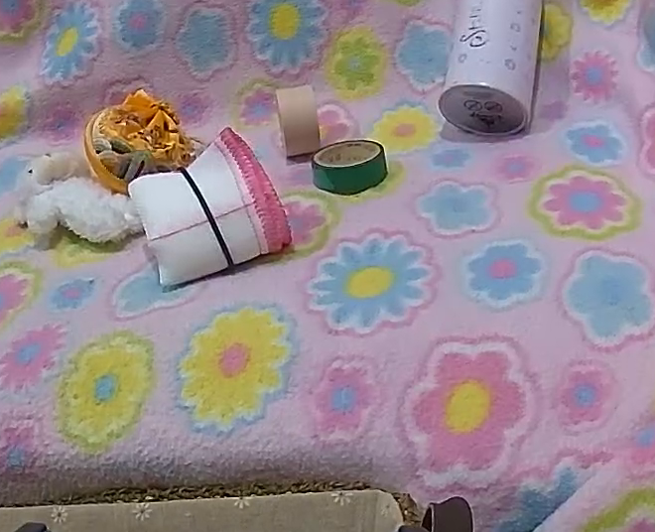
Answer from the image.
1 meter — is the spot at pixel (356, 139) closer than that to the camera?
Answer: Yes.
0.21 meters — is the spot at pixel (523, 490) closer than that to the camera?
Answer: No.
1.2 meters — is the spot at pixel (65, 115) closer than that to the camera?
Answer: Yes.
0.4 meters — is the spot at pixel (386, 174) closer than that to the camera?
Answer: No.
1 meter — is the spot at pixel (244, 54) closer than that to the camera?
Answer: Yes.
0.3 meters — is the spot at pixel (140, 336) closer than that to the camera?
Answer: No.
